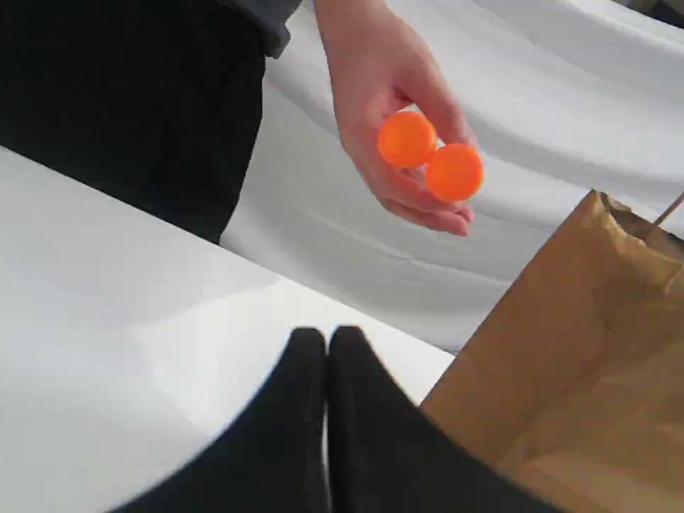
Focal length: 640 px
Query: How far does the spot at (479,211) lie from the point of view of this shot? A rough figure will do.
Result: 5 feet
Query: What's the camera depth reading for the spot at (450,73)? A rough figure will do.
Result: 4 feet
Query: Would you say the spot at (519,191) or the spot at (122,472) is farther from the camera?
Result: the spot at (519,191)
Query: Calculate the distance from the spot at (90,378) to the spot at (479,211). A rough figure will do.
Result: 4 feet
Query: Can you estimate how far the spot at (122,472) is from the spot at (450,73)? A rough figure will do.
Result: 3 feet
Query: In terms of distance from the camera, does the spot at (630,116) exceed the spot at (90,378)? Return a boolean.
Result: true
